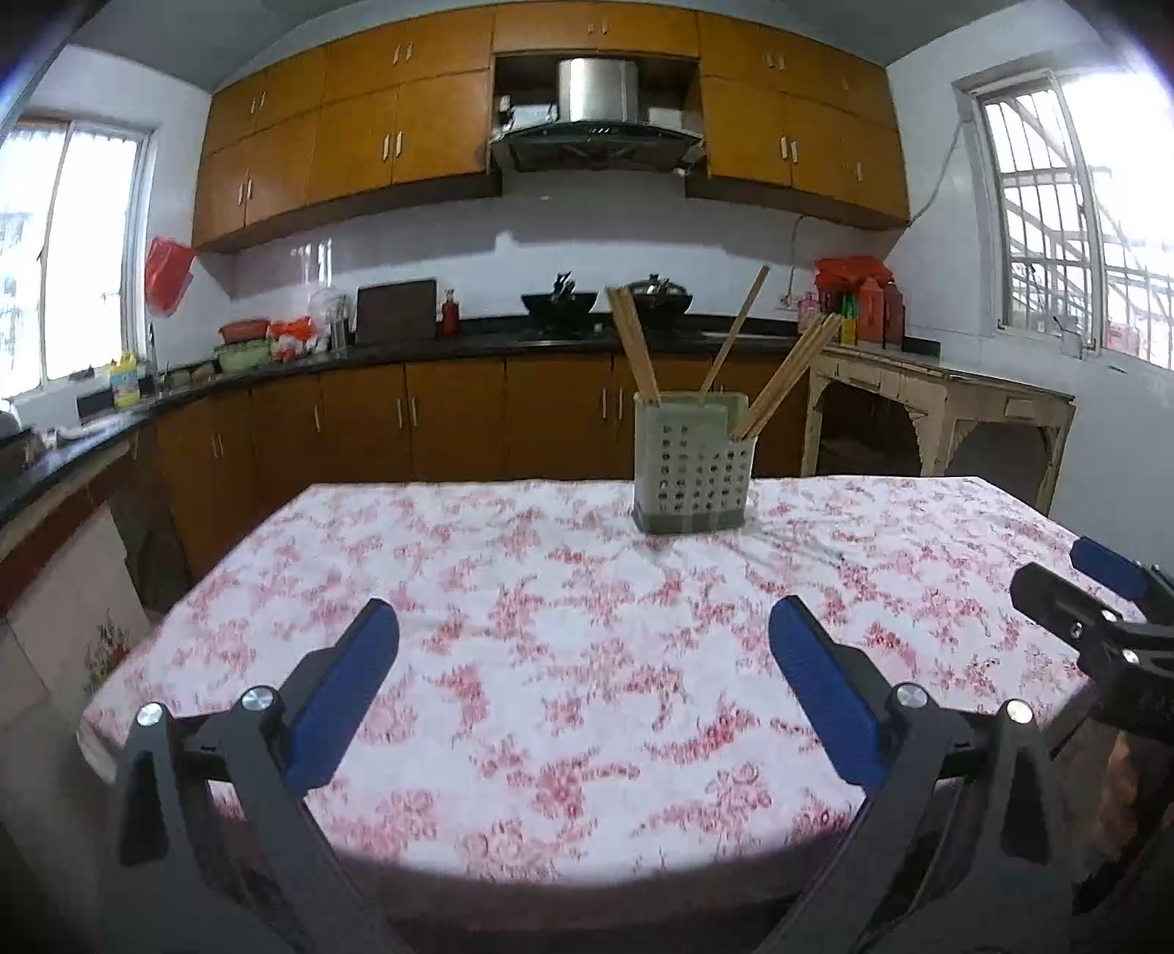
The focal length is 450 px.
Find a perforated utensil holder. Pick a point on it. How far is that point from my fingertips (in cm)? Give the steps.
Where the fingertips would meet: at (584, 596), depth ≈ 13.1 cm
Perforated utensil holder: at (690, 472), depth ≈ 46.5 cm
Forward = object depth − fingertip depth = 46.5 − 13.1 = 33.4 cm
Right of the fingertips ≈ 11.0 cm
Down from the fingertips ≈ -4.2 cm
Total distance = √(forward² + right² + down²) = √(33.4² + 11.0² + (-4.2)²) = 35.4 cm
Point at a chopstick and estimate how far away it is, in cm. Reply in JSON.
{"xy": [625, 319], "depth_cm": 38.7}
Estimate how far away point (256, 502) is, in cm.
156.2
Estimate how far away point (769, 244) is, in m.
1.936
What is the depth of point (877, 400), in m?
1.639
